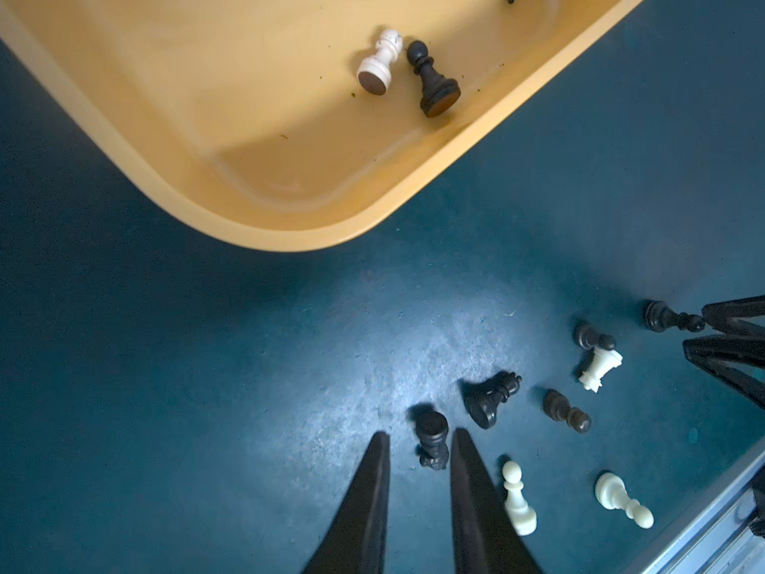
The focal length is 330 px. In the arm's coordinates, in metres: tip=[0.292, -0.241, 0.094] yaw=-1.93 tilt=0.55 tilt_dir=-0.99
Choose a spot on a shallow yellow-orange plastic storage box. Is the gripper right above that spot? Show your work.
Shallow yellow-orange plastic storage box: pixel (199, 72)
Spot straight below the gripper: (364, 367)
Error right in the picture: about -0.070 m
Error up in the picture: about 0.126 m
Picture right, in the arm's axes = (cos(yaw), sin(yaw)) = (cos(-1.93), sin(-1.93)) = (-0.352, -0.936)
Picture up, in the arm's axes = (-sin(yaw), cos(yaw)) = (0.936, -0.352)
Move = error right * picture right + error up * picture up = -0.070 * (-0.352, -0.936) + 0.126 * (0.936, -0.352) = (0.143, 0.021) m
Goal = tip + move = (0.292, -0.241) + (0.143, 0.021) = (0.435, -0.220) m
Length of the move = sqrt(0.143^2 + 0.021^2) = 0.145 m
Lined up (within 0.02 m)? 0.145 >= 0.02, so no
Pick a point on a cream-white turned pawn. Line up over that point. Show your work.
Cream-white turned pawn: pixel (375, 66)
Spot straight below the gripper: (364, 367)
Error right in the picture: about 0.003 m
Error up in the picture: about 0.135 m
Picture right, in the arm's axes = (cos(yaw), sin(yaw)) = (cos(-1.93), sin(-1.93)) = (-0.352, -0.936)
Picture up, in the arm's axes = (-sin(yaw), cos(yaw)) = (0.936, -0.352)
Move = error right * picture right + error up * picture up = 0.003 * (-0.352, -0.936) + 0.135 * (0.936, -0.352) = (0.125, -0.050) m
Goal = tip + move = (0.292, -0.241) + (0.125, -0.050) = (0.417, -0.291) m
Length of the move = sqrt(0.125^2 + (-0.050)^2) = 0.135 m
Already lined up (within 0.02 m)? 0.135 >= 0.02, so no
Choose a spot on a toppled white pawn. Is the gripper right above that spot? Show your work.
Toppled white pawn: pixel (610, 490)
Spot straight below the gripper: (364, 367)
Error right in the picture: about 0.163 m
Error up in the picture: about -0.094 m
Picture right, in the arm's axes = (cos(yaw), sin(yaw)) = (cos(-1.93), sin(-1.93)) = (-0.352, -0.936)
Picture up, in the arm's axes = (-sin(yaw), cos(yaw)) = (0.936, -0.352)
Move = error right * picture right + error up * picture up = 0.163 * (-0.352, -0.936) + (-0.094) * (0.936, -0.352) = (-0.145, -0.119) m
Goal = tip + move = (0.292, -0.241) + (-0.145, -0.119) = (0.147, -0.360) m
Length of the move = sqrt((-0.145)^2 + (-0.119)^2) = 0.188 m
Lined up (within 0.02 m)? 0.188 >= 0.02, so no
